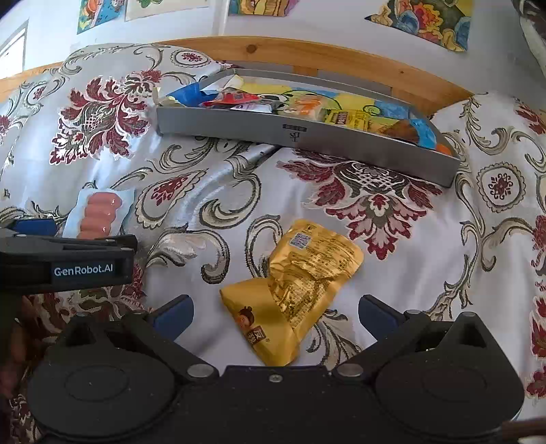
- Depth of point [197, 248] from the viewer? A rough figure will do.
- 0.18 metres
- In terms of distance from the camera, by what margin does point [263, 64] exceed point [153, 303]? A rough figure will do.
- 0.25 metres
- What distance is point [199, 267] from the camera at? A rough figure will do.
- 0.18 metres
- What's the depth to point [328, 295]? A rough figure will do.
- 0.17 metres
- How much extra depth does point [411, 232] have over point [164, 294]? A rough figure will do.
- 0.03 metres
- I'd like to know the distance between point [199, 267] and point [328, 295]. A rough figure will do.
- 0.09 metres
